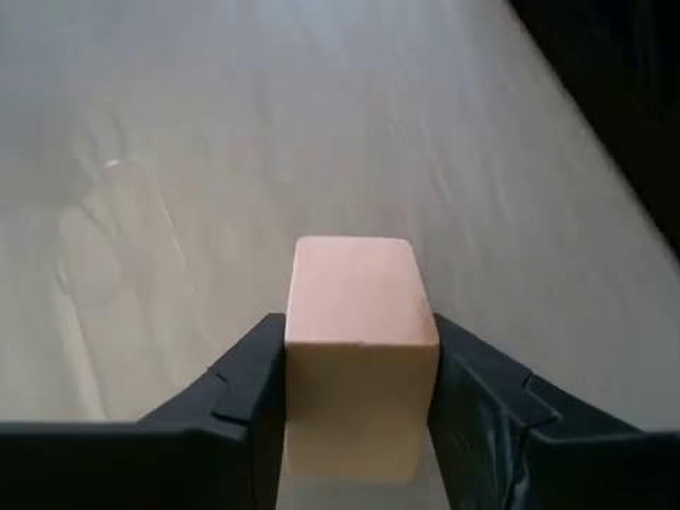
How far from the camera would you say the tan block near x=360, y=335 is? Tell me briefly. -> From the viewpoint of this photo, the tan block near x=360, y=335 is 87 millimeters away.
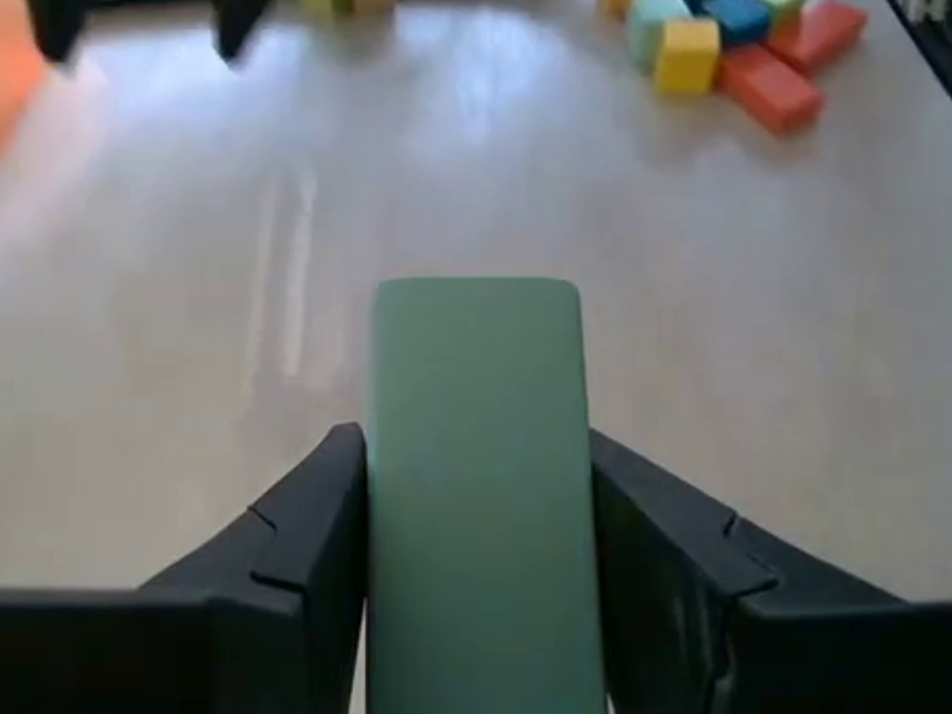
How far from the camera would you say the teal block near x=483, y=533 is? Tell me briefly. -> From the viewpoint of this photo, the teal block near x=483, y=533 is 83 millimeters away.
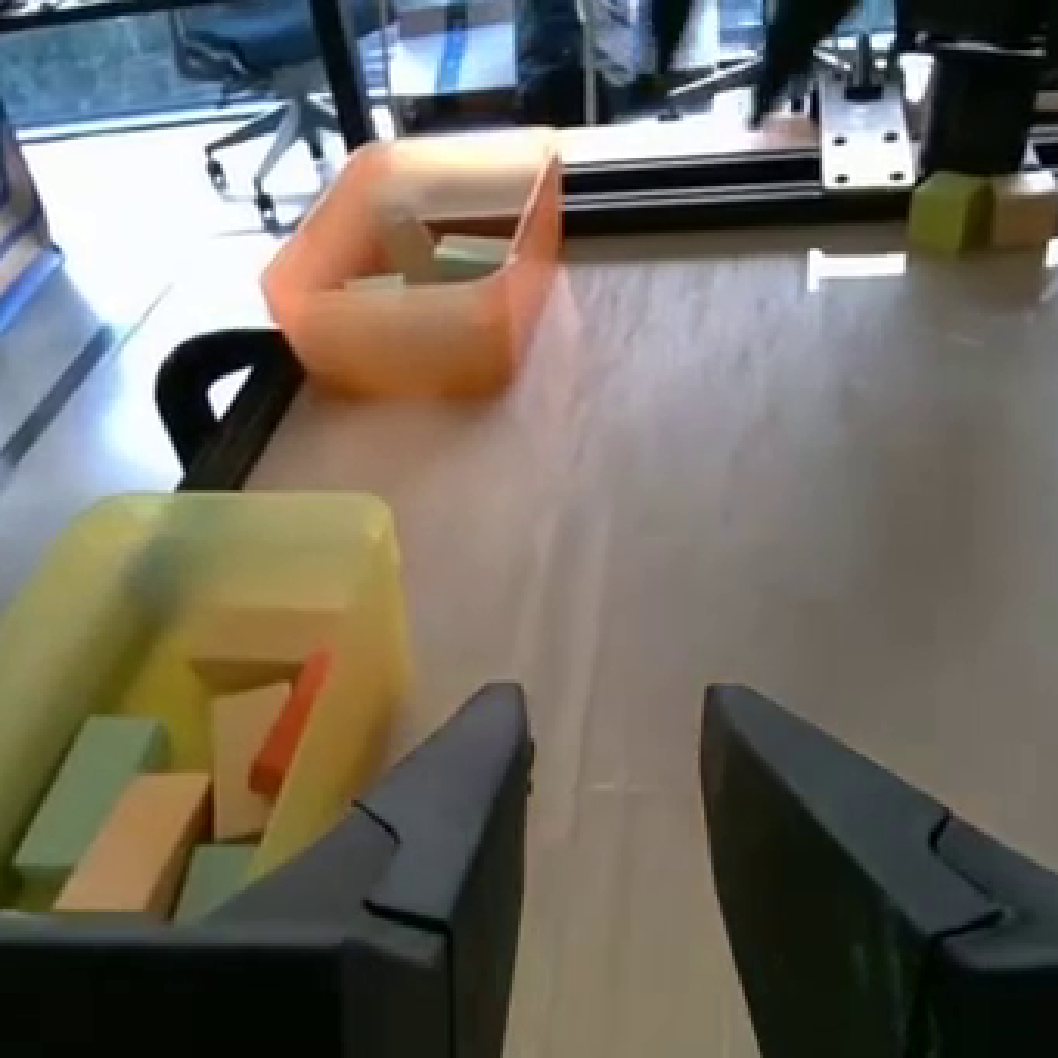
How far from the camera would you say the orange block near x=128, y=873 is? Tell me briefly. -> From the viewpoint of this photo, the orange block near x=128, y=873 is 305 millimeters away.
